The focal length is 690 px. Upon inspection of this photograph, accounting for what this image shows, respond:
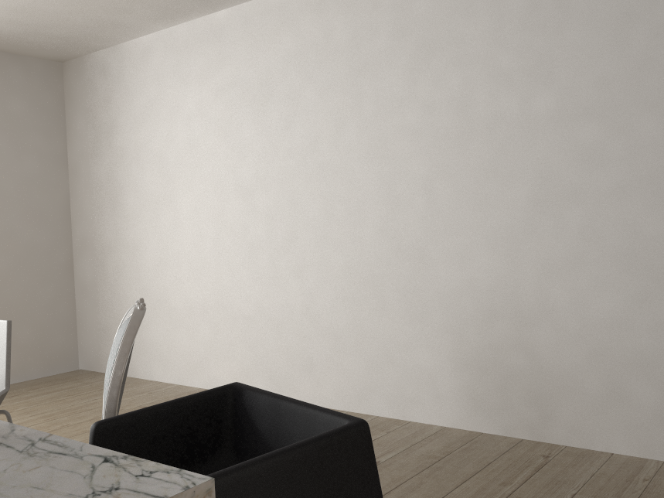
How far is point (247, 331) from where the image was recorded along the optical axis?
4.19 metres

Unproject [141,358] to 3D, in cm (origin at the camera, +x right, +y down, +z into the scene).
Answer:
(-135, 77, 481)

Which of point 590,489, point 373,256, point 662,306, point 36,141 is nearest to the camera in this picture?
point 590,489

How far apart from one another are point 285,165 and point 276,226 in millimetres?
356

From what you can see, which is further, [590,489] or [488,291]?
[488,291]

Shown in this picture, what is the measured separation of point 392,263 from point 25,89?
3.17m

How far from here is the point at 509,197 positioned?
317cm

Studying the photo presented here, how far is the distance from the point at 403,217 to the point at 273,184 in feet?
2.94

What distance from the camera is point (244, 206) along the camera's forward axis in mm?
4149

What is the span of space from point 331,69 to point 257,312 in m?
1.48

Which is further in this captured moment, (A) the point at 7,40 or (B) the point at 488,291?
(A) the point at 7,40

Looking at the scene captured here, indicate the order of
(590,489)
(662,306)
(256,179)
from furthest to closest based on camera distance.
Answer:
(256,179) → (662,306) → (590,489)

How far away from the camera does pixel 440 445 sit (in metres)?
3.15

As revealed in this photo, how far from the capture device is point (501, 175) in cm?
319

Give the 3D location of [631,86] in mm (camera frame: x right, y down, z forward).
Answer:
(1223, -664, 2844)

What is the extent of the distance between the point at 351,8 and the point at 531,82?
3.58ft

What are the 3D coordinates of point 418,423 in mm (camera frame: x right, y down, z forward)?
(438, 884, 3498)

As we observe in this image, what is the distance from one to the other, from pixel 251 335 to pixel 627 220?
224cm

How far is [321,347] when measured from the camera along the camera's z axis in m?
3.86

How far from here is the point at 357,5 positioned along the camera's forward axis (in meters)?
3.60

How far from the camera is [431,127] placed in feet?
11.1

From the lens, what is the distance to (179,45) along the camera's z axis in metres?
4.42

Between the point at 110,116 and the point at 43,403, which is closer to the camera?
the point at 43,403
